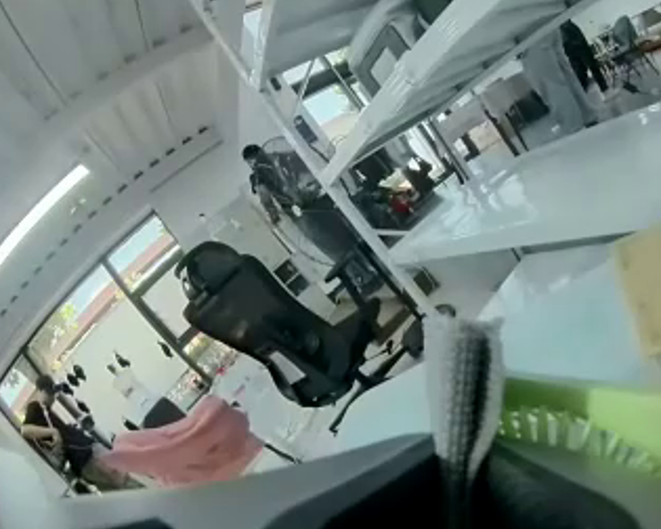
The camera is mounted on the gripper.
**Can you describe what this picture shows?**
A tilted view of a bright indoor room with office seating, white shelving, a draped pink covering, a person by the windows, and a grey textured item close to the camera.

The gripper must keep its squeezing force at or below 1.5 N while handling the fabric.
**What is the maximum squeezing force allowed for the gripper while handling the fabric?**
The maximum squeezing force allowed is 1.5 N.

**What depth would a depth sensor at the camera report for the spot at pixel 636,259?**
around 0.6 ft

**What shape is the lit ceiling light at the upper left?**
It is a long, straight, narrow strip.

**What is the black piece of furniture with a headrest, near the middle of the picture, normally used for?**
Sitting on

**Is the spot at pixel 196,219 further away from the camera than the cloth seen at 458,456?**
yes

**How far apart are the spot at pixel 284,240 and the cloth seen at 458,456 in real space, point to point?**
around 13.3 ft

